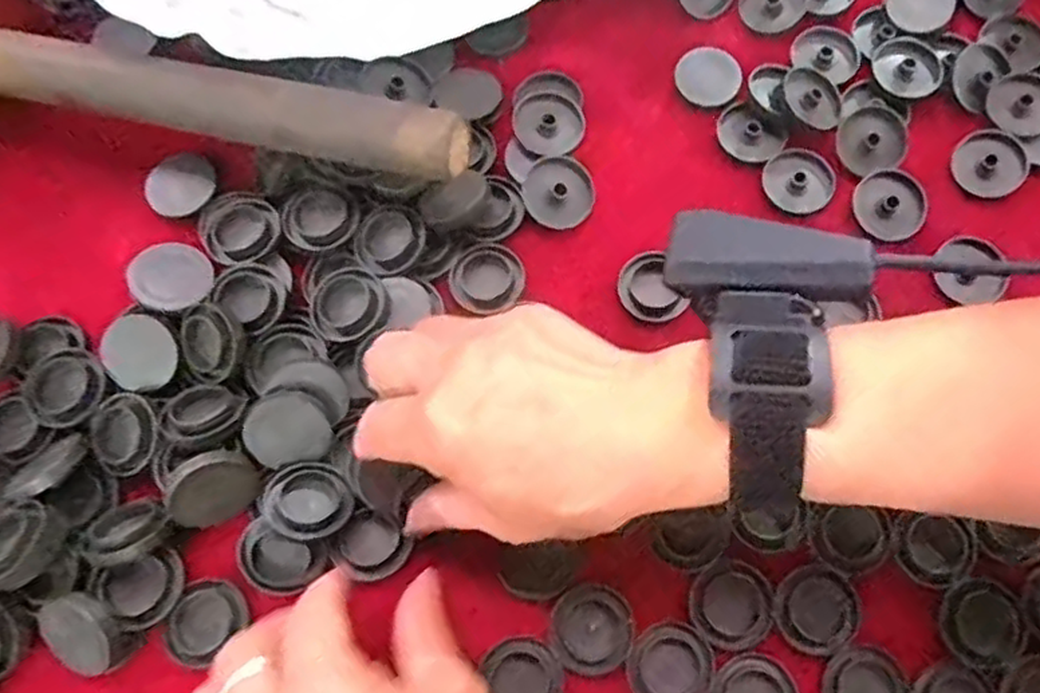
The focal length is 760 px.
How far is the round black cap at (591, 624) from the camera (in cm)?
29.8
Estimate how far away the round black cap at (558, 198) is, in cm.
35.0
